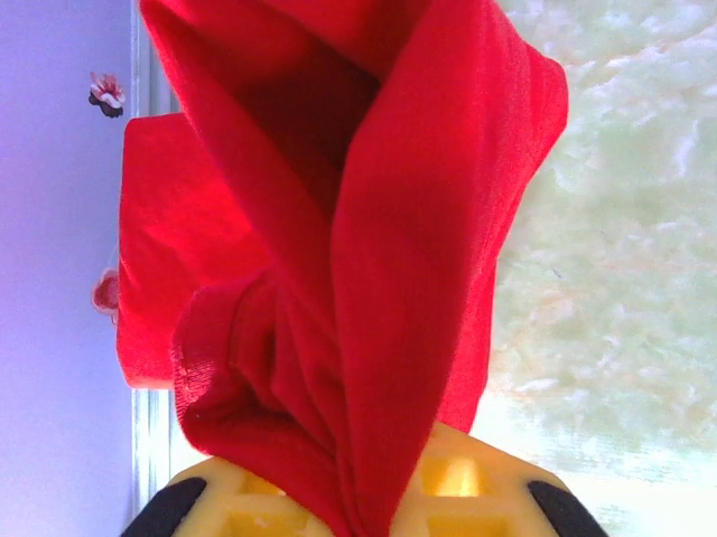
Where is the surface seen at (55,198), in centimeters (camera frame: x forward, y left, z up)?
(33.1, 23.0, 5.3)

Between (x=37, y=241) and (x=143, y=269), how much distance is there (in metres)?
0.083

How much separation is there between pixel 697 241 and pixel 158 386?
1.337ft

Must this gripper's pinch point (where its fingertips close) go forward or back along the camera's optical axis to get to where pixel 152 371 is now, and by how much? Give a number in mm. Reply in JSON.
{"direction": "forward", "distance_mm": 216}

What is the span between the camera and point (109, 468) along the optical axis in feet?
1.315

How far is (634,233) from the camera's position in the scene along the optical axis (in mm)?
325

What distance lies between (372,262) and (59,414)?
1.237 feet

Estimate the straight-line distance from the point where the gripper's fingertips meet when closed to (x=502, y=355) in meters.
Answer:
0.272

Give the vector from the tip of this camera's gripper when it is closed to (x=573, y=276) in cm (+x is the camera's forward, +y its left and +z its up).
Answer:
(23.6, -16.1, 2.3)

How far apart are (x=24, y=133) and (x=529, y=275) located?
378mm

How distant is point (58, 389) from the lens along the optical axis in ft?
1.115

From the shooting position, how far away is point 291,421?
0.259 feet

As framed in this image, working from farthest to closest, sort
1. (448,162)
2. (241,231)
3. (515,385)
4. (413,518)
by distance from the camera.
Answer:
(515,385) > (241,231) > (448,162) > (413,518)

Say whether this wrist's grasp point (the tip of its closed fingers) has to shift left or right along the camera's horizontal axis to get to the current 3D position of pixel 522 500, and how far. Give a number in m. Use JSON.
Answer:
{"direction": "right", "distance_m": 0.021}

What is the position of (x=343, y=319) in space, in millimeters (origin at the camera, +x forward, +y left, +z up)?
(71, 2, -8)

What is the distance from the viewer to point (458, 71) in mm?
78

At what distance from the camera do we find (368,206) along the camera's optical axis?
0.244 feet

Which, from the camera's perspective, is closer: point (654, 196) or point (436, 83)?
point (436, 83)

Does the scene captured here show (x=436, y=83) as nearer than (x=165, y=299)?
Yes

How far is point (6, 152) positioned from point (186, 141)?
0.378ft

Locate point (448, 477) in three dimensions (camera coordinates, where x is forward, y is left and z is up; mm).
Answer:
(71, -15, -34)

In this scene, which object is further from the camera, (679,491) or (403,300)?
(679,491)

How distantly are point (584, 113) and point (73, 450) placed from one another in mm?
482

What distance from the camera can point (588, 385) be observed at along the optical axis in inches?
13.15

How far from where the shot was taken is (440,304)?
7.4 centimetres

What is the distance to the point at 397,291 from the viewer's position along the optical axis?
7.2 centimetres

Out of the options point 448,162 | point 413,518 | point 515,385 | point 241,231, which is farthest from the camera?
point 515,385
